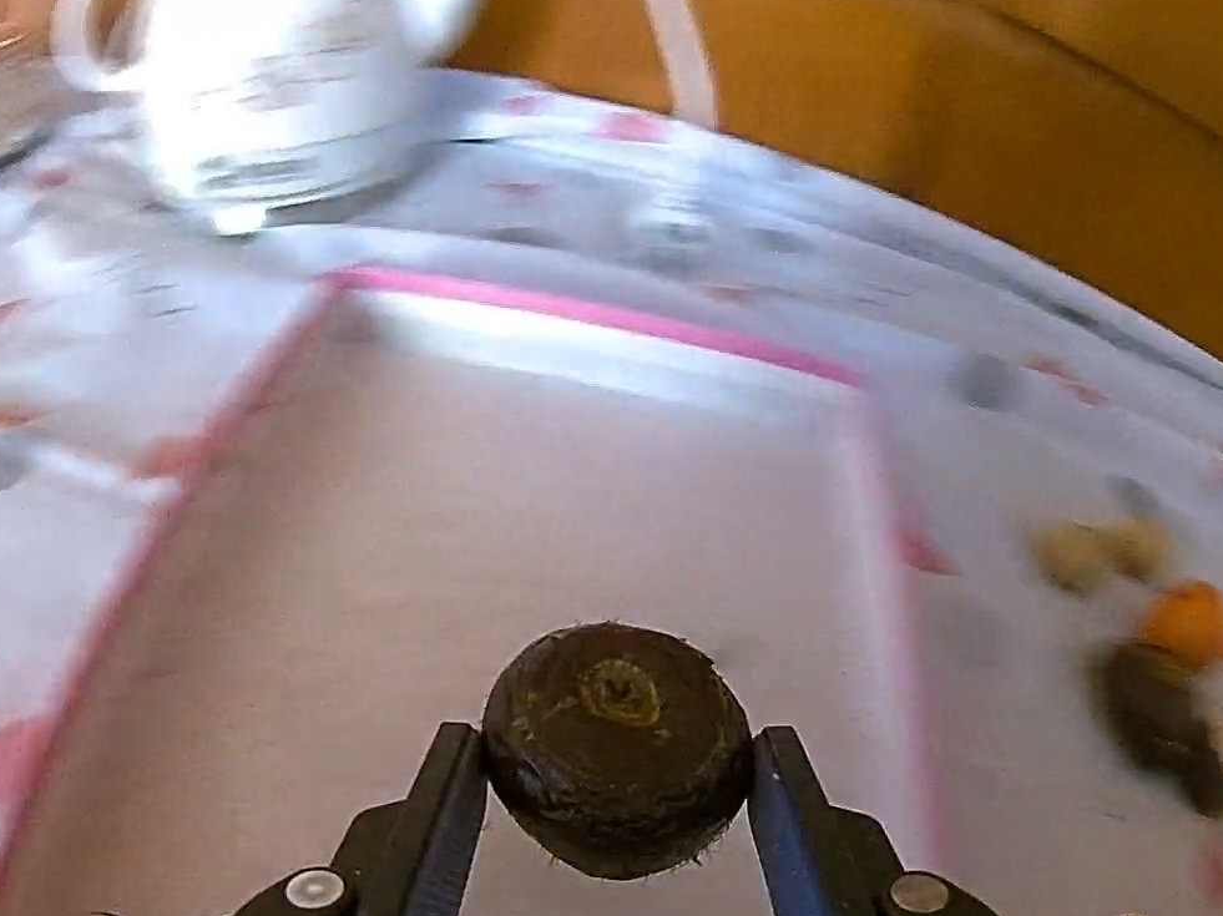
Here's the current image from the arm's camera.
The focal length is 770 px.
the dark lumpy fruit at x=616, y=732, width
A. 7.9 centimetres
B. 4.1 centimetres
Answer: B.
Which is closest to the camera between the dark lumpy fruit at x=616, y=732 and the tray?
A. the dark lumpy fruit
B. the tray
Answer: A.
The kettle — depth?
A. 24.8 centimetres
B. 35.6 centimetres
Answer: A.
